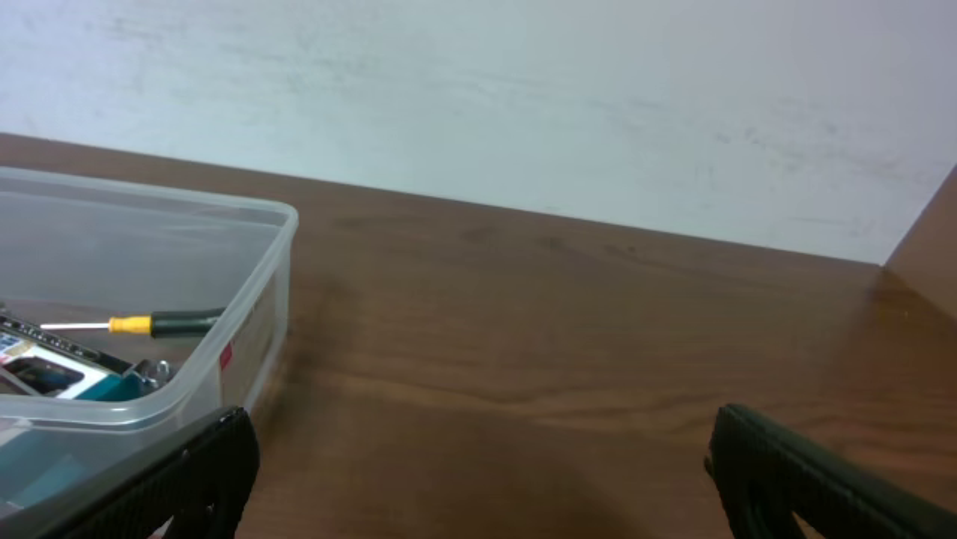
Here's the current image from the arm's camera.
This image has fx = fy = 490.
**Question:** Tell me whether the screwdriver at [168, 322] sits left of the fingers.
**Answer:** Yes

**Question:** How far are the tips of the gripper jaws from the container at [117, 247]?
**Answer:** 34.1 cm

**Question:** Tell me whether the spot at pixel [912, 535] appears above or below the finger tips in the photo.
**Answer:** Below

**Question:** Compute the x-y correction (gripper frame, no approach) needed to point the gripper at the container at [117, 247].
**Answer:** Left: 24.5 cm / down: 5.3 cm

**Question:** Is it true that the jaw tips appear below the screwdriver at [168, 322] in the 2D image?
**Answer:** Yes

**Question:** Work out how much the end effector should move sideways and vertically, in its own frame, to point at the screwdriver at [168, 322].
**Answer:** Left: 20.0 cm / down: 9.2 cm

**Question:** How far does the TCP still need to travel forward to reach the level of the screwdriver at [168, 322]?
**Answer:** 19.7 cm

